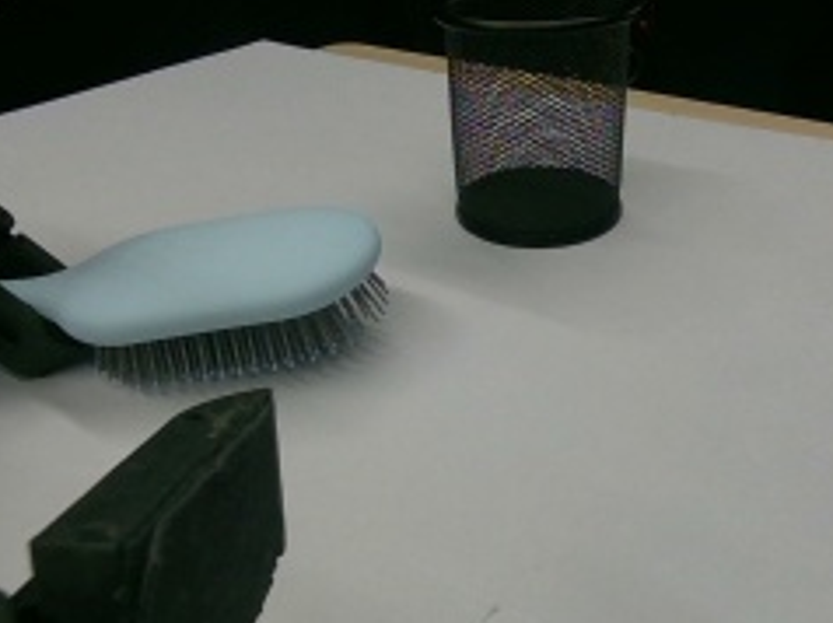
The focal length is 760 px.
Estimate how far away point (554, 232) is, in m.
0.350
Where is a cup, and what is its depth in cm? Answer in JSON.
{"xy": [537, 33], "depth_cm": 29.4}
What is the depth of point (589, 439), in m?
0.250
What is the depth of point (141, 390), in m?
0.277
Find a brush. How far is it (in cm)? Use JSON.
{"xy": [243, 295], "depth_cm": 25.7}
